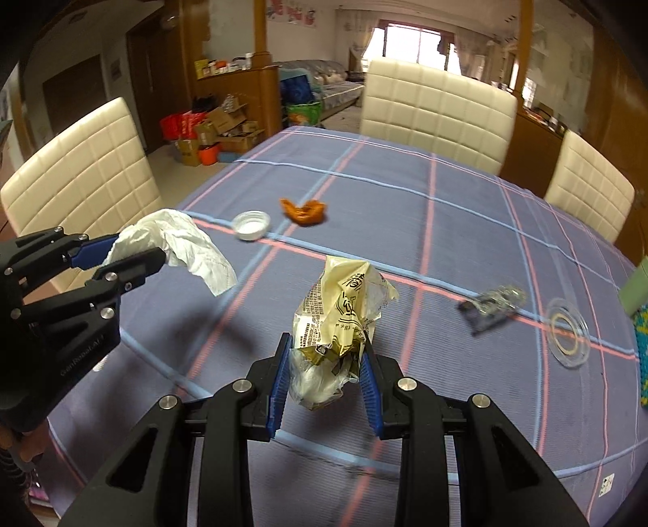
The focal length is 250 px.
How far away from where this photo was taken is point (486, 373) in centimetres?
16.8

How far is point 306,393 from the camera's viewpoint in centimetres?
10.2

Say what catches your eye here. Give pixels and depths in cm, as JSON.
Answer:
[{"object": "table", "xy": [466, 227], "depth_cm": 28.9}]

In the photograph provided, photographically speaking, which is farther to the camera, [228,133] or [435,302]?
[228,133]

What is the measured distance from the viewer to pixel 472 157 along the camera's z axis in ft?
1.669

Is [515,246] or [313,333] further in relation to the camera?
[515,246]

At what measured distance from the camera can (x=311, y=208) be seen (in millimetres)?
277

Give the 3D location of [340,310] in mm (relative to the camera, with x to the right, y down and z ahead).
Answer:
(7, 15, 104)

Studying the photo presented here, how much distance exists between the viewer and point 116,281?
0.096 metres

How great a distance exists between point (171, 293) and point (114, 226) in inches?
18.65

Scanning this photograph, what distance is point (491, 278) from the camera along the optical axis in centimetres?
23.6

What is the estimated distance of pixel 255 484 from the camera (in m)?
0.118

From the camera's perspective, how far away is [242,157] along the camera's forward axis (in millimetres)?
407

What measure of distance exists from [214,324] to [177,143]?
263.6 centimetres

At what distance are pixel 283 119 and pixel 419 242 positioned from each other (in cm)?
256.9

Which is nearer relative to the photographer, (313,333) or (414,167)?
(313,333)

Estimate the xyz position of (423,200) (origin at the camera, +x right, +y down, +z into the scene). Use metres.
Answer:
(0.142, -0.106, 0.323)

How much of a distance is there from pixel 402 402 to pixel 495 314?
0.162 m
